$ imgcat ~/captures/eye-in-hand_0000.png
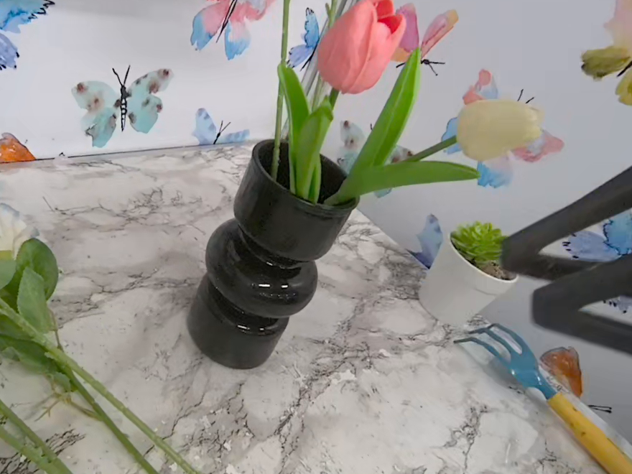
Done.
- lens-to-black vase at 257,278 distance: 15.7 inches
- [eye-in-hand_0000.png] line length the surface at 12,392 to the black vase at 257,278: 8.2 inches
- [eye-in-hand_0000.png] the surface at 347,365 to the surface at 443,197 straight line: 15.0 inches
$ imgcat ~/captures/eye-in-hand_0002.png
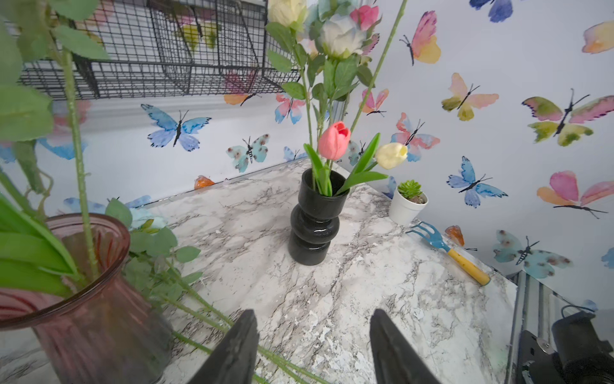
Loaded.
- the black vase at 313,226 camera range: 16.2 inches
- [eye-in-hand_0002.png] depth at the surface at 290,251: 18.7 inches
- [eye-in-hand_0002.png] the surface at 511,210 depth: 22.9 inches
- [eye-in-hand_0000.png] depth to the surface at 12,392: 12.7 inches
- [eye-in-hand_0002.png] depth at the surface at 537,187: 21.0 inches
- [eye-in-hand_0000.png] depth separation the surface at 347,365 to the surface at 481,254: 4.7 inches
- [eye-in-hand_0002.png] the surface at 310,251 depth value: 17.4 inches
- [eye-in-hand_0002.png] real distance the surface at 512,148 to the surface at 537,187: 4.2 inches
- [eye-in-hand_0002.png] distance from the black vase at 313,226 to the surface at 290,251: 4.0 inches
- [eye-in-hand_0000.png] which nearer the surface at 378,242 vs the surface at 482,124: the surface at 482,124
